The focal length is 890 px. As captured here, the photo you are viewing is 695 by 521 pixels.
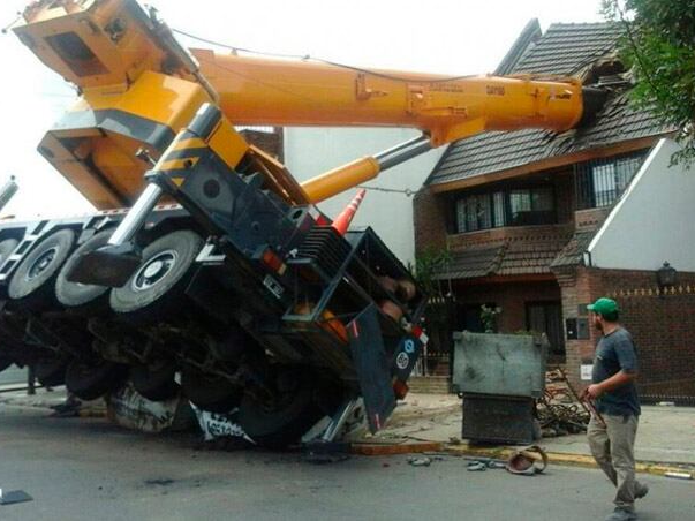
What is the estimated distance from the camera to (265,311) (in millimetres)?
8886

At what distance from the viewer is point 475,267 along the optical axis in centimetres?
1906

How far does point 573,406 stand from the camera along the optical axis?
36.9 ft

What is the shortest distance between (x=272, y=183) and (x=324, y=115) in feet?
9.43

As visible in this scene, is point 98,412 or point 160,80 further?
point 98,412

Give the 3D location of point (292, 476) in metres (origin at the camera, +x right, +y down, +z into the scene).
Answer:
(-0.54, 2.11, 8.64)

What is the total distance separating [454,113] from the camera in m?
14.1

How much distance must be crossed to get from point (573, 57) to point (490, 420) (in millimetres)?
12266

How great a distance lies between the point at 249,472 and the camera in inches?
351

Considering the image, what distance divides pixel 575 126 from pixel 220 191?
36.6ft

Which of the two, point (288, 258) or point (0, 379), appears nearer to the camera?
point (288, 258)

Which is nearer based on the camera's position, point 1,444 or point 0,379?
point 1,444

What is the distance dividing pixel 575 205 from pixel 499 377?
359 inches

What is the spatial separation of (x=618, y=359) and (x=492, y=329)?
11.7m

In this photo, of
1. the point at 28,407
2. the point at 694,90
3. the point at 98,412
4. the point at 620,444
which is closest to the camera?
the point at 620,444

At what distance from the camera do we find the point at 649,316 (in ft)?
48.9

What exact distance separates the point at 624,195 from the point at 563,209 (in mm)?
3742

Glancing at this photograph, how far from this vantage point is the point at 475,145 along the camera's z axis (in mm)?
20629

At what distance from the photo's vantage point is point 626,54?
8584mm

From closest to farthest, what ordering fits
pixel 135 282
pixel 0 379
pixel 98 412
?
pixel 135 282, pixel 98 412, pixel 0 379

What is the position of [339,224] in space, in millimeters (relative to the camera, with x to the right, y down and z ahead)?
(-89, -396, 9681)

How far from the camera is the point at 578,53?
20.0 metres

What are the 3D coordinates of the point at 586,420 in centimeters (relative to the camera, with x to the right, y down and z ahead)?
(297, 199, 1115)
